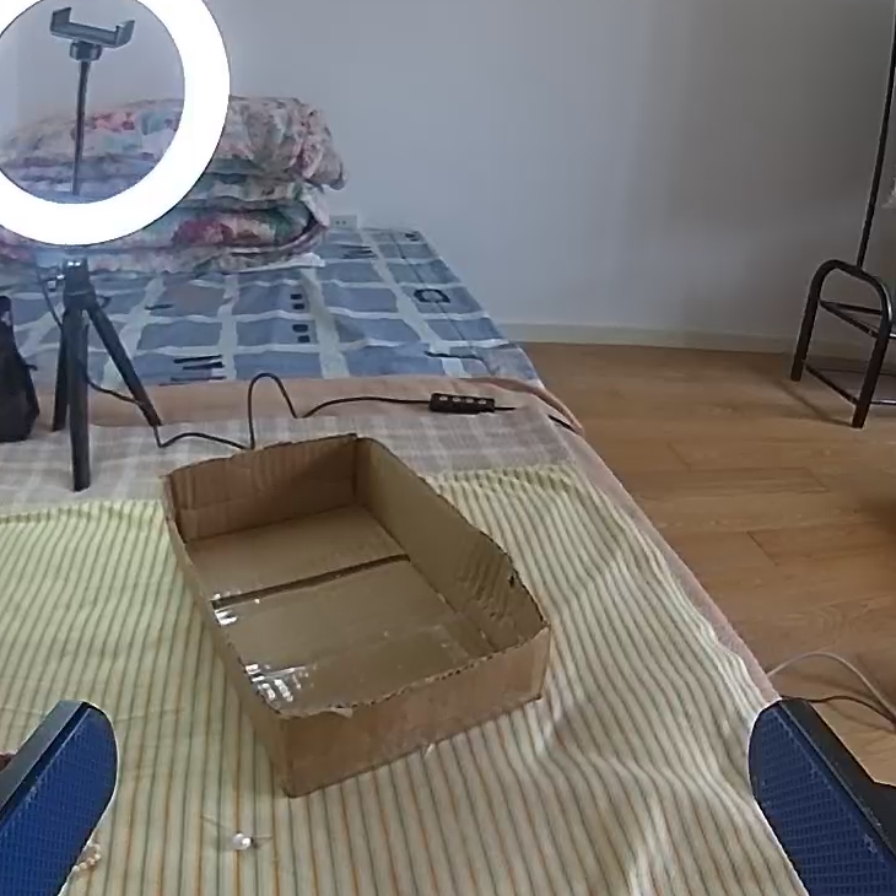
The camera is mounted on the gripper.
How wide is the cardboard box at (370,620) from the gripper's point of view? 18.1 cm
